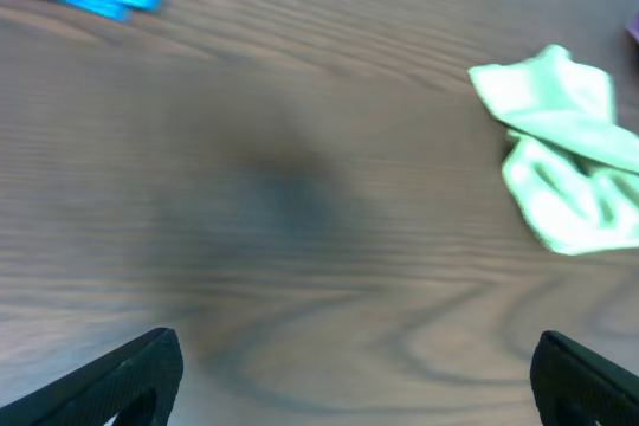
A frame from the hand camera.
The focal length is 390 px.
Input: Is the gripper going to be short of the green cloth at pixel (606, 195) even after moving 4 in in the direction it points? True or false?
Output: true
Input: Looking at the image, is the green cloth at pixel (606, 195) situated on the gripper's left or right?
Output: That's right.
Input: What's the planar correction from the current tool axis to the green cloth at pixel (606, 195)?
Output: Move the gripper 9.2 in to the right and 2.6 in down.
